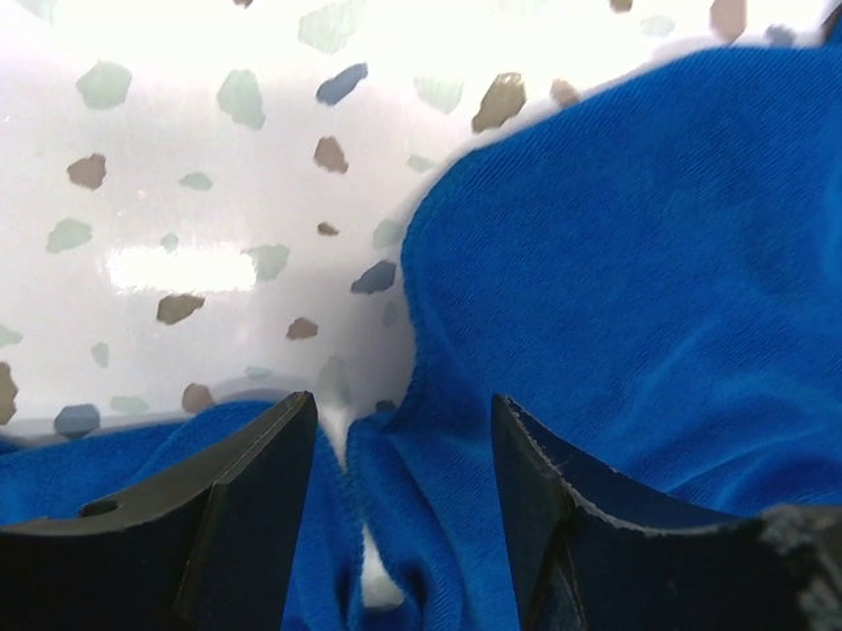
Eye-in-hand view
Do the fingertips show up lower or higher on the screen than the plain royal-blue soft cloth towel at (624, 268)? lower
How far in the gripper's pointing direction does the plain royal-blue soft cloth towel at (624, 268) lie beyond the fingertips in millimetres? 48
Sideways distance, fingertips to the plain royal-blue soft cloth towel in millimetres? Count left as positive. -75
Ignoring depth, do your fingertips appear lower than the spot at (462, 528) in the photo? no
